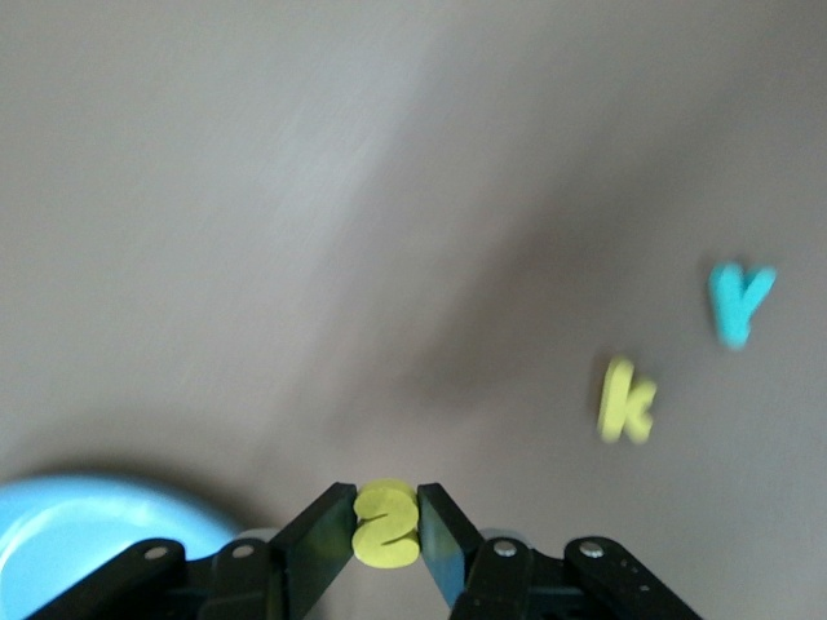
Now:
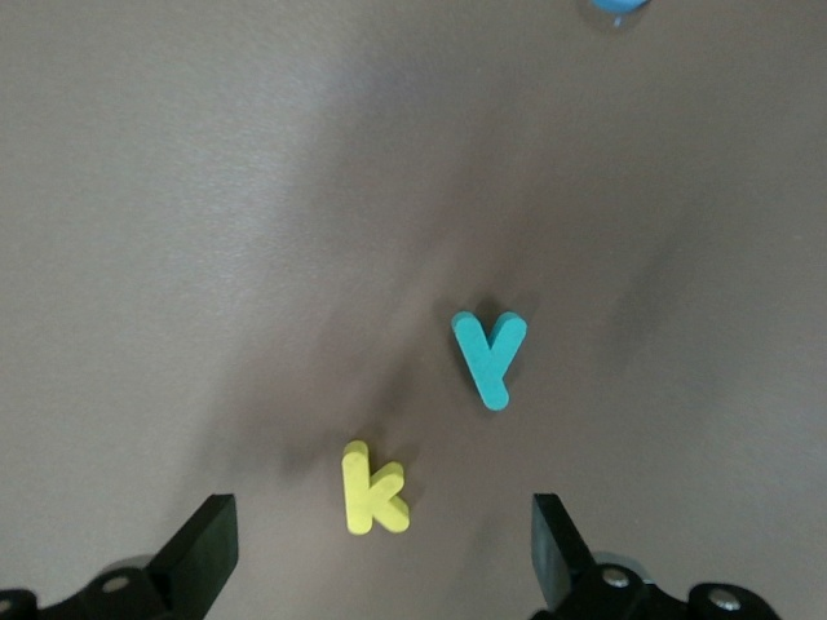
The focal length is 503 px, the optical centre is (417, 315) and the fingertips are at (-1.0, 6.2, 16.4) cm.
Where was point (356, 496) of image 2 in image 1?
[613, 406]
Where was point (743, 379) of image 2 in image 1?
out of view
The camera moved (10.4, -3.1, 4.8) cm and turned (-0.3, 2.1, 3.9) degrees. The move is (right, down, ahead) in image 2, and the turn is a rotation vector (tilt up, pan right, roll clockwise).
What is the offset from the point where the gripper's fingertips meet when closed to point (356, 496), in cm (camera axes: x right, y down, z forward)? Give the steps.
In image 1: (613, 406)
Lens distortion: small
With the camera's turn undone = (613, 406) rotated by (0.3, -2.1, -3.9) degrees = (597, 389)
Shift in x = 597 - 356 = 241 px
Pixels from centre = 597 - 417 = 180 px
Depth = (focal length × move right - pixels from centre × move ahead) / shift = (503 × 10.4 - 180 × 4.8) / 241 = (5231.2 - 864) / 241 = 4367.2 / 241 = 18.1 cm
Right of the camera = (x - centre x) × depth / focal length = (356 - 417) × 18.1 / 503 = -2.2 cm
Down from the camera = (y - centre y) × depth / focal length = (496 - 315) × 18.1 / 503 = 6.5 cm
Offset = (right, down, depth) - fingertips = (-2.2, 6.5, 18.1) - (-1.0, 6.2, 16.4) = (-1.2, 0.3, 1.7) cm
Is that point where the fingertips would close? no
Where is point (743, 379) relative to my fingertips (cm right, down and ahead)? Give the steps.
In image 1: out of view, so can't triangulate
Depth by eye ≈ 17.7 cm
Right of the camera = (x - centre x) × depth / focal length = (743 - 417) × 17.7 / 503 = 11.5 cm
Down from the camera = (y - centre y) × depth / focal length = (379 - 315) × 17.7 / 503 = 2.3 cm
Offset = (right, down, depth) - fingertips = (11.5, 2.3, 17.7) - (-1.0, 6.2, 16.4) = (12.5, -3.9, 1.3) cm
Is that point where the fingertips would close? no
